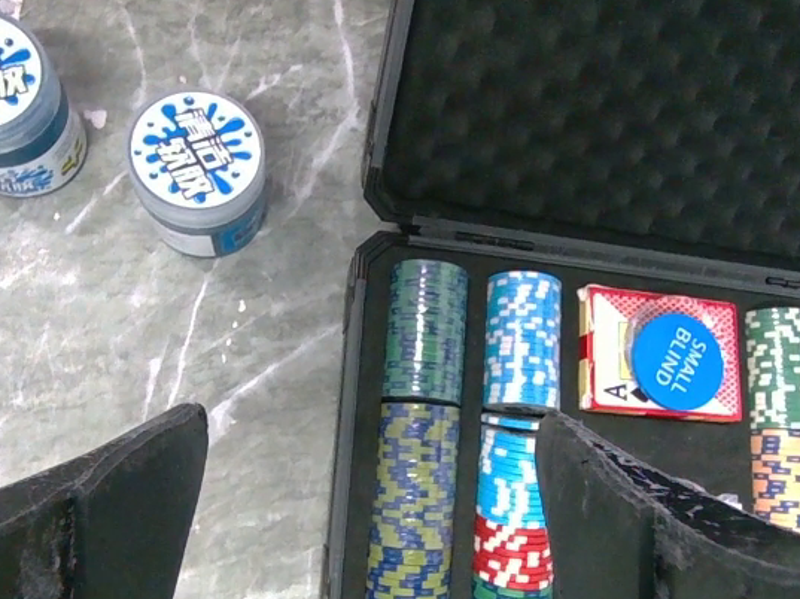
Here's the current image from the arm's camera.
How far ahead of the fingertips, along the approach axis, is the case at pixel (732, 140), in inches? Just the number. 8.7
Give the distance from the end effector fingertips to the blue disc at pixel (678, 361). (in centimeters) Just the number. 23.0
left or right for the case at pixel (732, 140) right
